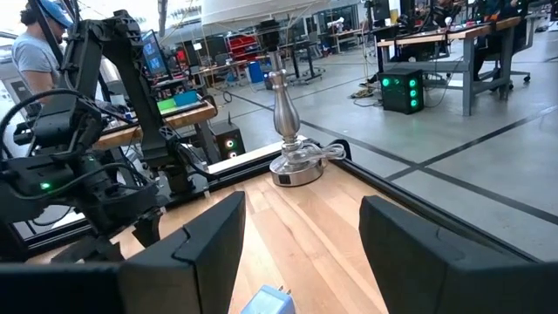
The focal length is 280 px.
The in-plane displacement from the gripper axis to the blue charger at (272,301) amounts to 1.7 cm to the left and 22.4 cm down.
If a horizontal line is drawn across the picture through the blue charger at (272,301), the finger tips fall above it.
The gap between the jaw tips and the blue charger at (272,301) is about 27.4 cm.
